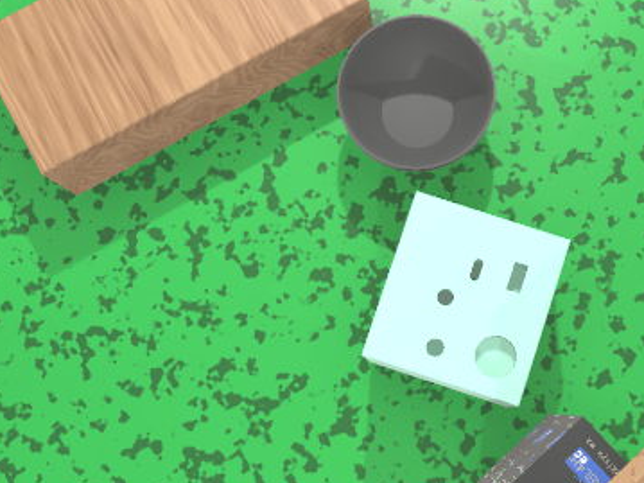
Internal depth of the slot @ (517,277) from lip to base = 1.2 centimetres
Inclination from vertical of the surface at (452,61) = 34°
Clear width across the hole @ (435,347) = 0.8 centimetres
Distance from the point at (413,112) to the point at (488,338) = 14.4 centimetres
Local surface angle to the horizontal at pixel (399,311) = 0°
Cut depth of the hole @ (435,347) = 1.1 centimetres
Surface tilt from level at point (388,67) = 50°
